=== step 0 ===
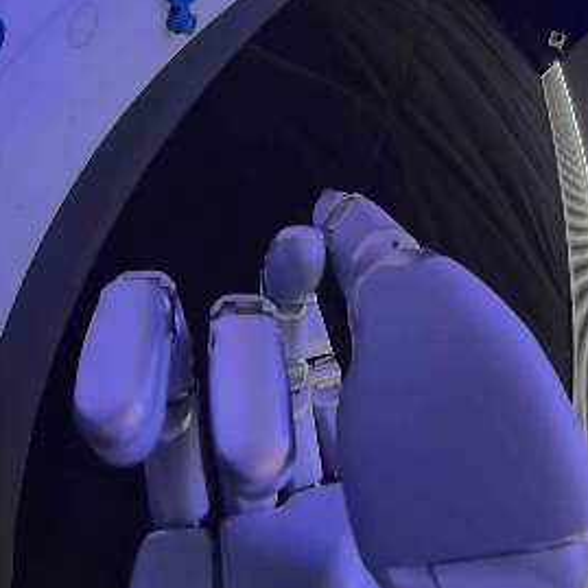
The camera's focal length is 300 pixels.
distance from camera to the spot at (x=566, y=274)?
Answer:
117.5 cm.
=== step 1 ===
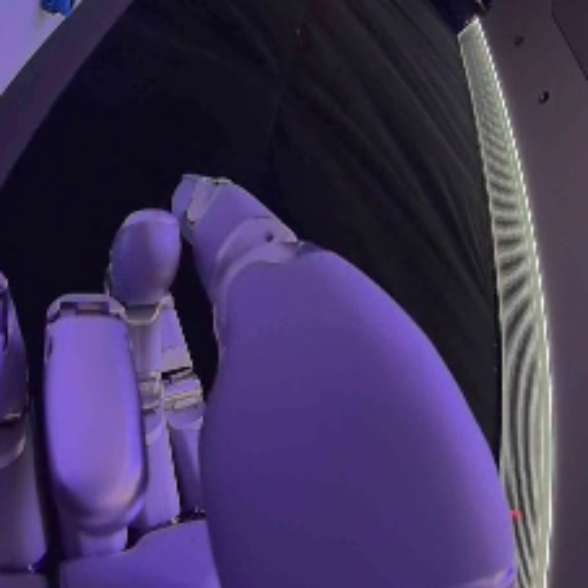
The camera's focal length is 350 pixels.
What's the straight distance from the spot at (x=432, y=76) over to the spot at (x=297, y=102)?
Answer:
125.7 cm.
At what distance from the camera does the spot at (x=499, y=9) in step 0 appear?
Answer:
177.6 cm.
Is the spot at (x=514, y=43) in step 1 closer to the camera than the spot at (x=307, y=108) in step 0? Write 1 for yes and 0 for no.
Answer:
0
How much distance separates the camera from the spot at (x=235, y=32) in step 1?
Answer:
88.8 cm.
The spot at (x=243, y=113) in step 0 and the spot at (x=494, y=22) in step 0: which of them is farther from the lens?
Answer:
The spot at (x=494, y=22) in step 0.
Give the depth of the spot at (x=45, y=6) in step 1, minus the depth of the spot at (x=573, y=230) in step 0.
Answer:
-106.1 cm.
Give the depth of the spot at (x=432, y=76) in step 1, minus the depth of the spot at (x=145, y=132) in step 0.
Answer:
151.0 cm.
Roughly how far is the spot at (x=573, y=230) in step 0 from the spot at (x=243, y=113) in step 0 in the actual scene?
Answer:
190.2 cm.
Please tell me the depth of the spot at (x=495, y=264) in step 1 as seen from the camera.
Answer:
169.0 cm.
